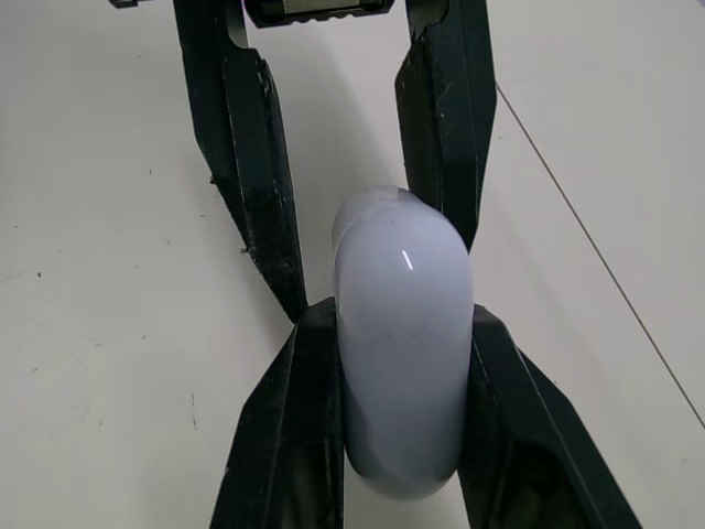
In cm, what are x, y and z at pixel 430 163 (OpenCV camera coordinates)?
(1.6, -2.1, 9.1)

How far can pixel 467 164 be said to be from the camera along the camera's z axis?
85 mm

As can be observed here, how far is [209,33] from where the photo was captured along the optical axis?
8.2 centimetres

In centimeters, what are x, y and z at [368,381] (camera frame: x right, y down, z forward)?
(0.2, 1.7, 6.5)

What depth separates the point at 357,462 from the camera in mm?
68

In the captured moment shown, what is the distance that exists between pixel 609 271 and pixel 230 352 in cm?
20.6

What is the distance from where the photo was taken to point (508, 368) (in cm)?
6.5

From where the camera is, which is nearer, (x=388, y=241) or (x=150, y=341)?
(x=388, y=241)

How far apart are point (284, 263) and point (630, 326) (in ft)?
0.698

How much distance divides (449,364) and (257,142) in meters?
0.053

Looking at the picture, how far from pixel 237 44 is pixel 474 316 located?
6.8cm

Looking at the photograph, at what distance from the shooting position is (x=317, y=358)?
6.7 centimetres

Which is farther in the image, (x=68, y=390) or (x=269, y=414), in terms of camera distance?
(x=68, y=390)

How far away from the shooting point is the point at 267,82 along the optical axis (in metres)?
0.085

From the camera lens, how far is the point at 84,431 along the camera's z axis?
0.127 m

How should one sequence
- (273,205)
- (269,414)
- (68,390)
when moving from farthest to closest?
(68,390) > (273,205) > (269,414)

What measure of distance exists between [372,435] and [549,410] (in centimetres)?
2.6

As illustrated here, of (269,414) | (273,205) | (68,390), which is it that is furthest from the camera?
(68,390)

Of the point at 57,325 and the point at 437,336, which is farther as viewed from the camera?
the point at 57,325

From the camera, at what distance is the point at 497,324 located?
0.074 m

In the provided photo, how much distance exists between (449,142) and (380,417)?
5.3cm

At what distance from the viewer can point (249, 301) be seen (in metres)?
0.160

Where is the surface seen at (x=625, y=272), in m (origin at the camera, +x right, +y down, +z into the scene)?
(0.154, 0.004, 0.241)
